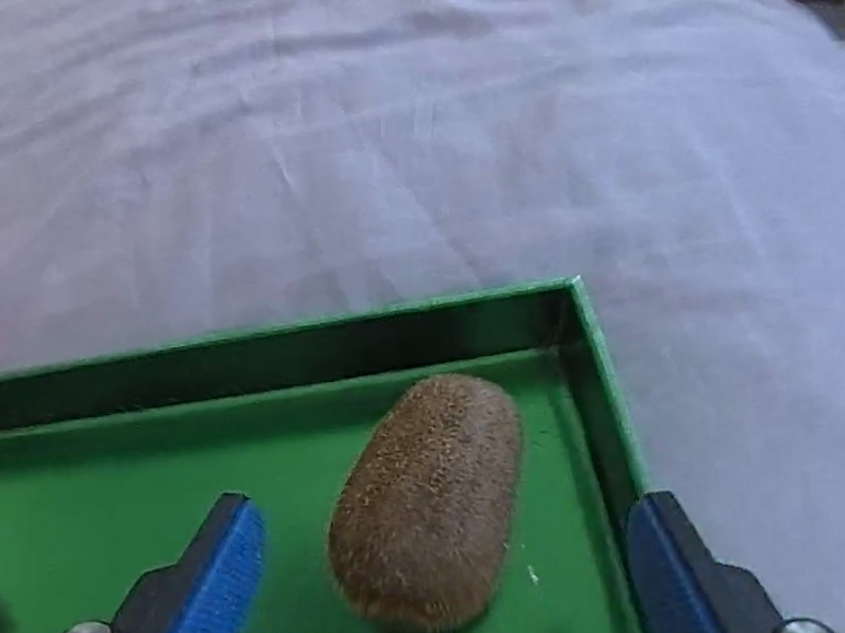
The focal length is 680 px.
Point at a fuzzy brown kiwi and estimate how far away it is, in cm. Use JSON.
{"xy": [425, 505], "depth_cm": 15.8}
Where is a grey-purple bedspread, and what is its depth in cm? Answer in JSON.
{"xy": [267, 21], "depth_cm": 34.7}
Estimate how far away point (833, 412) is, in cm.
19.5
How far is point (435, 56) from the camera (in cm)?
31.7
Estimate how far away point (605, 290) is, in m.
0.225
